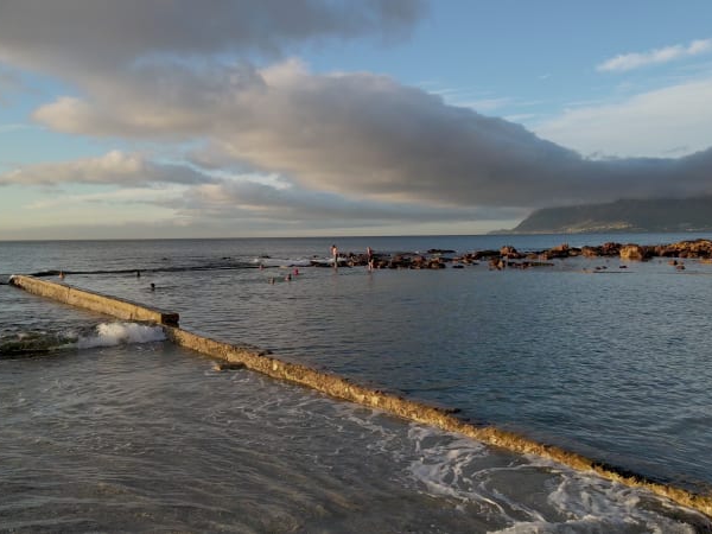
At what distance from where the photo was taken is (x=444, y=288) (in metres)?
39.0

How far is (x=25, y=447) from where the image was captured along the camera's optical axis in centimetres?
864

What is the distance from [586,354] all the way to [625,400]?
4913mm

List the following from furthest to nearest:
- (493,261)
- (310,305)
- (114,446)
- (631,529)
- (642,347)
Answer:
(493,261)
(310,305)
(642,347)
(114,446)
(631,529)

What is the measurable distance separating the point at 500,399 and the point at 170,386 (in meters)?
7.52

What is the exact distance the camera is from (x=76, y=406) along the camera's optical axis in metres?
11.1

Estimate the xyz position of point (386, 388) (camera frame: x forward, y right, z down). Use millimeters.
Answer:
(11671, 654, 2622)

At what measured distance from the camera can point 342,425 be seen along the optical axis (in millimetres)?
9933

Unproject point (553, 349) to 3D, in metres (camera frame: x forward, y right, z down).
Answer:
(16.92, 6.19, 2.59)

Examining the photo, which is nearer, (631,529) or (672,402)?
(631,529)

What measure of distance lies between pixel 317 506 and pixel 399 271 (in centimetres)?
5375

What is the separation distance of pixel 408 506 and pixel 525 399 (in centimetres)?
571

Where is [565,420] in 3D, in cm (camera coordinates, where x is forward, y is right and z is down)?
(1015, 394, 289)

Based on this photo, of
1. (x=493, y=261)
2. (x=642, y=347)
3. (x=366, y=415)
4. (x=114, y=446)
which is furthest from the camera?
(x=493, y=261)

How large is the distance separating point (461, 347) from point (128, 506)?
12533 millimetres

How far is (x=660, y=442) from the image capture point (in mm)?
9033

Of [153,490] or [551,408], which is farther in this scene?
[551,408]

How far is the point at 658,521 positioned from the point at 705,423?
458 cm

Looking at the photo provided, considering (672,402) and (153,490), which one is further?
(672,402)

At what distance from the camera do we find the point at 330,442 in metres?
9.03

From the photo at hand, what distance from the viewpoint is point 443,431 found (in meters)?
9.61

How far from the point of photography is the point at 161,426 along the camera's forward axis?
383 inches

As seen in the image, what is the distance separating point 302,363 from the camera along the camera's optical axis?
541 inches
